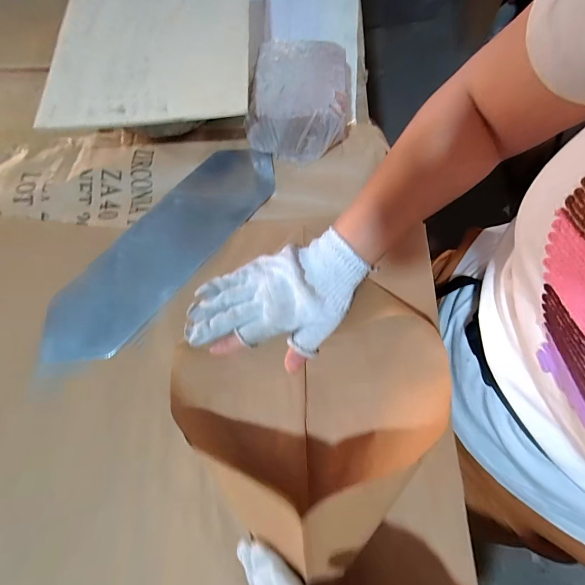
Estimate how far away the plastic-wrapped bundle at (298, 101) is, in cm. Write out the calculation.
Endpoints: (298, 41), (299, 162)
Actual size ≈ 15.9 cm
Apparent size = sqrt((299 - 298)^2 + (162 - 41)^2) = 121 px
Focal length ≈ 340 px
Depth = focal length * actual size / apparent size = 340 * 15.9 / 121 = 44.7 cm
